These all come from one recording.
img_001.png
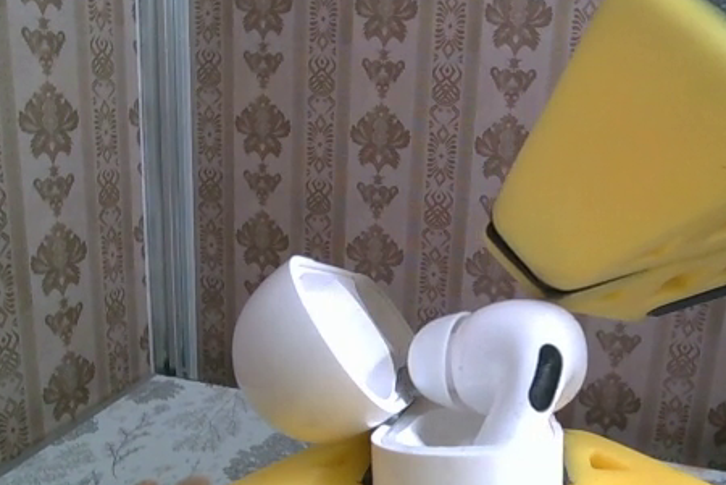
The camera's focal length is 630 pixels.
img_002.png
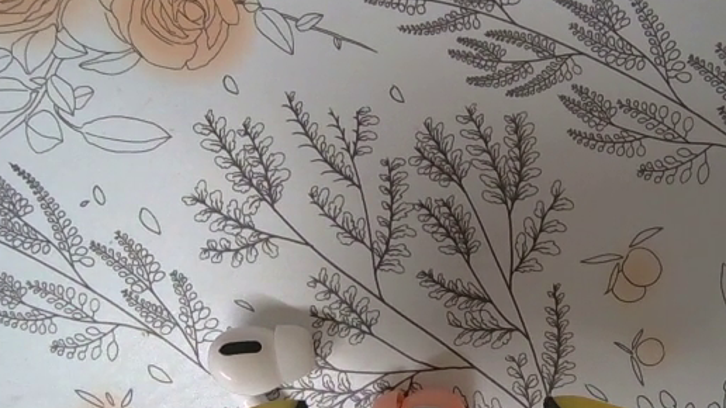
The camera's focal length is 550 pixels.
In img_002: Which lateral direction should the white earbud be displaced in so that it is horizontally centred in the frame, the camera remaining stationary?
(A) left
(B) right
B
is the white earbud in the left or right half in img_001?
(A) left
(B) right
B
